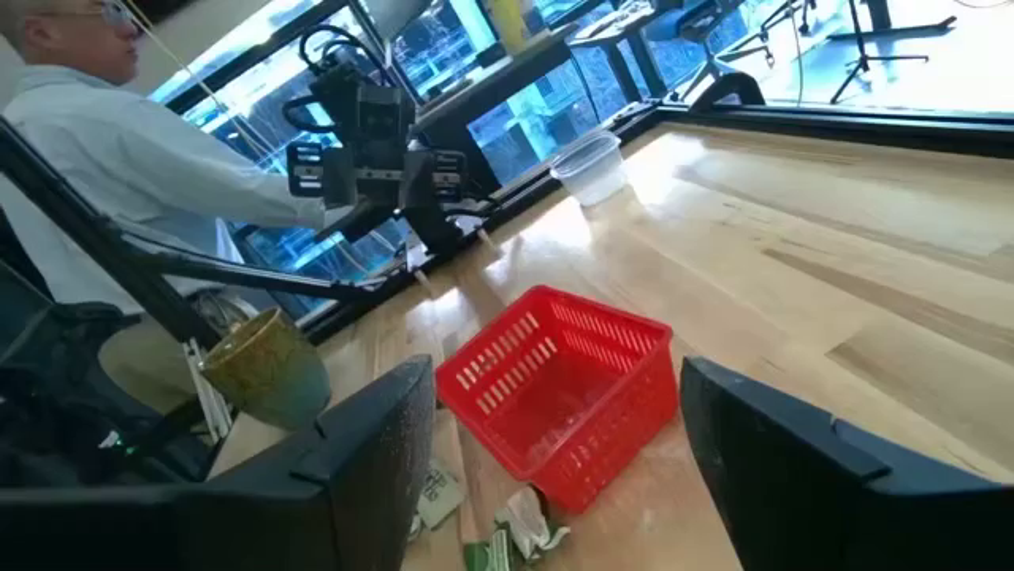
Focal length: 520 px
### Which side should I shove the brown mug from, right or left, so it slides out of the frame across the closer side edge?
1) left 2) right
2

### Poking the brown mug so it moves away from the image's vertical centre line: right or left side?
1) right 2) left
1

